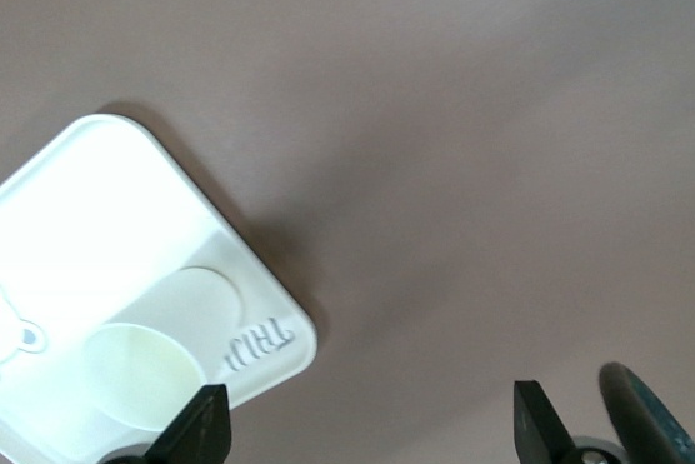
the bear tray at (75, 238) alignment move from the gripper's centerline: 214 millimetres left, 23 millimetres up
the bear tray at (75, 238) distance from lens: 332 millimetres
